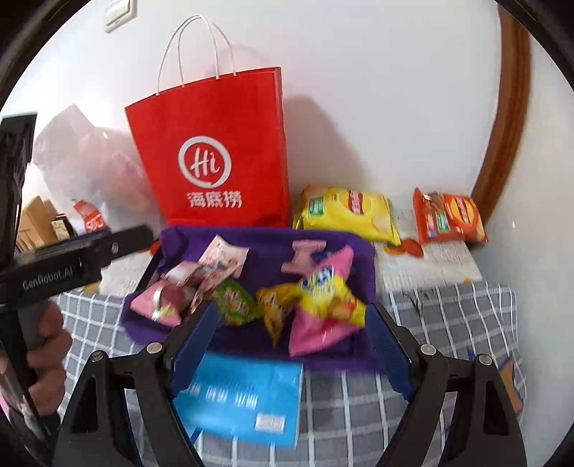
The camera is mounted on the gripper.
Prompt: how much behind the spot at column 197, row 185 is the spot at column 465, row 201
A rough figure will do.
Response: 6 centimeters

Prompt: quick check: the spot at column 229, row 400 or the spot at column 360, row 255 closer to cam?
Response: The spot at column 229, row 400

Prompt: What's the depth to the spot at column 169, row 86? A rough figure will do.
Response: 27 centimeters

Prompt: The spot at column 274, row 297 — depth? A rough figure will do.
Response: 25 centimeters

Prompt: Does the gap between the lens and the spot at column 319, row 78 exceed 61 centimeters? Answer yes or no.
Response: No

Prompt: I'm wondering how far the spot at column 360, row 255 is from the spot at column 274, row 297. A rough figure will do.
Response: 15 centimeters

